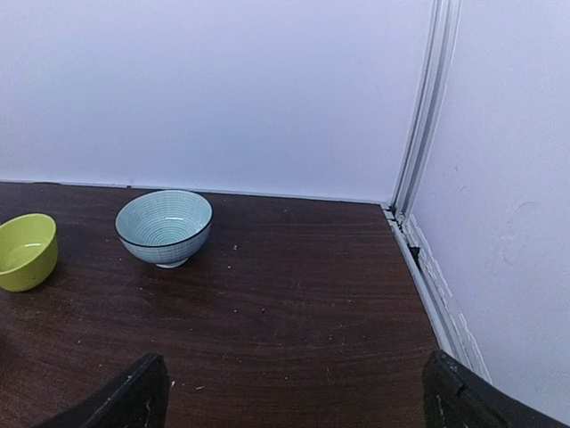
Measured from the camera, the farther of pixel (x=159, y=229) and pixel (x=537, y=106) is pixel (x=159, y=229).
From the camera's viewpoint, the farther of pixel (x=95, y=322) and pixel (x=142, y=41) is pixel (x=142, y=41).
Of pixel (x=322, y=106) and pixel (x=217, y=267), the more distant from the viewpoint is pixel (x=322, y=106).
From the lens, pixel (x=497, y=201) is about 27.8 centimetres away.
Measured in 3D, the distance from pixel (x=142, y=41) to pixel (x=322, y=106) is 29.8 centimetres.
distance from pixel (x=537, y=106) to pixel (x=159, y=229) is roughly 43.4 centimetres
